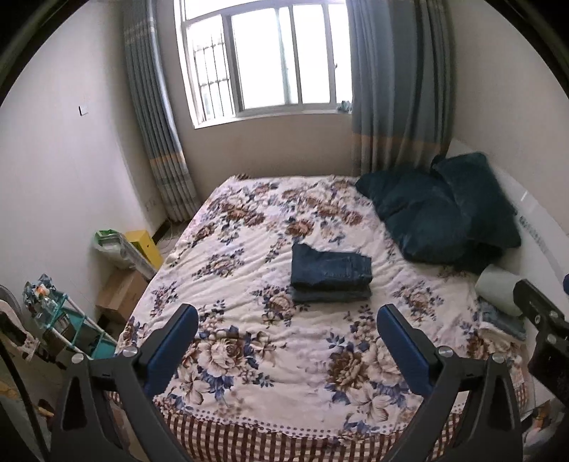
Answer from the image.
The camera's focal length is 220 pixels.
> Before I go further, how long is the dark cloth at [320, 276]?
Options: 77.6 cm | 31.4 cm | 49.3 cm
31.4 cm
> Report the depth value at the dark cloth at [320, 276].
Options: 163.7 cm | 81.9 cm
81.9 cm
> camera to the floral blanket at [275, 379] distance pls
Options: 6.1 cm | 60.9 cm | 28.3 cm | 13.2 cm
60.9 cm
